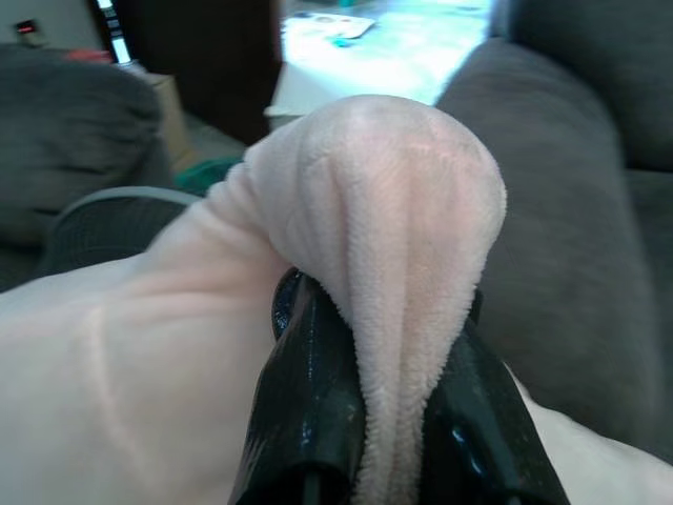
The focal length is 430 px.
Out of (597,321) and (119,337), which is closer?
(119,337)

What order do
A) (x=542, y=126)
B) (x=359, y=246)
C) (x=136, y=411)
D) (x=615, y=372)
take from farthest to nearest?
1. (x=542, y=126)
2. (x=615, y=372)
3. (x=136, y=411)
4. (x=359, y=246)

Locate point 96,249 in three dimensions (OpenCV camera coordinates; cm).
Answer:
(-24.5, 0.1, 42.7)

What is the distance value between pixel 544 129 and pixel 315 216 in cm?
48.0

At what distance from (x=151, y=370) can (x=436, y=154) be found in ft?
0.320

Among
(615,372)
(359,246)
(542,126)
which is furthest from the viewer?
(542,126)

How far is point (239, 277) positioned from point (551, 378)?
265 millimetres

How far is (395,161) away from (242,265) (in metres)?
0.071

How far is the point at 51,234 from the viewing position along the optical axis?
0.430m

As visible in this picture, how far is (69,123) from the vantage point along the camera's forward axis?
512 millimetres

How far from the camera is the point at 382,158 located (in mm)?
62

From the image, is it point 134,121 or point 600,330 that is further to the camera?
point 134,121

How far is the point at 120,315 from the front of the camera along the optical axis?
127mm

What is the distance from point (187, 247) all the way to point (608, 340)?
308mm

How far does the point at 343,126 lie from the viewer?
6.7 centimetres

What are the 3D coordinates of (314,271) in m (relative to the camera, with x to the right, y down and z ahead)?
(-0.004, 0.004, 0.069)

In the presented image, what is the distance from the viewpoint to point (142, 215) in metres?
0.387

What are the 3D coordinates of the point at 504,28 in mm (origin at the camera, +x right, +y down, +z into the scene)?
(281, -377, 731)

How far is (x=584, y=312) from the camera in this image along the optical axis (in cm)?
31.0

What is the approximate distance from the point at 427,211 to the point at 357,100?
2.7cm

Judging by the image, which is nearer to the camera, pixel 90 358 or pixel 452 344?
pixel 452 344

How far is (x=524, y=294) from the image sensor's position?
30.6 centimetres

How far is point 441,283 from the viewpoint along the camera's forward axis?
61 mm
